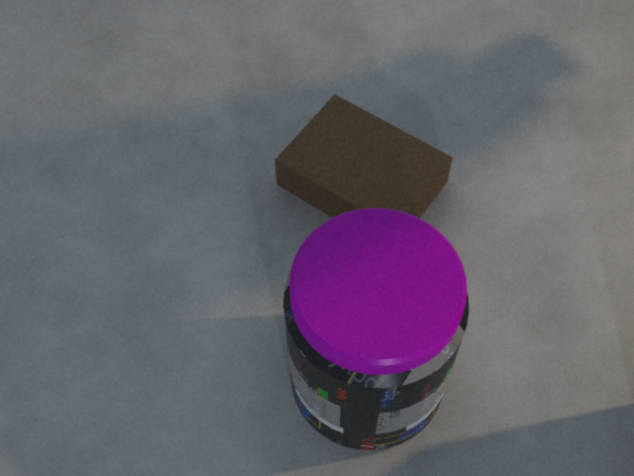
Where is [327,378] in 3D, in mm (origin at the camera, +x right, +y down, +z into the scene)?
(5, 65, 382)

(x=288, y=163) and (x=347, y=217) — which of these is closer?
(x=347, y=217)

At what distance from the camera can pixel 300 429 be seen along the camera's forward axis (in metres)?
0.47

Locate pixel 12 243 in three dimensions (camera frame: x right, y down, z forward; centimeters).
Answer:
(-19.7, 0.4, 53.4)

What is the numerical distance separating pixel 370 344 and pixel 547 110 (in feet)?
0.98

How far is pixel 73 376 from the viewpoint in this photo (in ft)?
1.59

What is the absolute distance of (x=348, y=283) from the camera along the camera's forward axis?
379 mm

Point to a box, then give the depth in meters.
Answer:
(361,164), 0.527 meters

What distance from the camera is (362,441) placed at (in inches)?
17.44

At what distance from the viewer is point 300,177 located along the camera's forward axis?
526mm

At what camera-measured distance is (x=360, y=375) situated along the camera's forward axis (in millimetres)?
373

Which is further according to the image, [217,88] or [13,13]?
[13,13]

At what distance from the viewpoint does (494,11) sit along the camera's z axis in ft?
2.09

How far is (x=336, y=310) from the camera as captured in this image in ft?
1.22

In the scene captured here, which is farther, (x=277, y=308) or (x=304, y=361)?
(x=277, y=308)

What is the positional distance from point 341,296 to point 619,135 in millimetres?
299

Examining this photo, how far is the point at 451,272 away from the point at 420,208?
0.493 ft

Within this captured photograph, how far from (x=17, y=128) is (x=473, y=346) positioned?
349mm
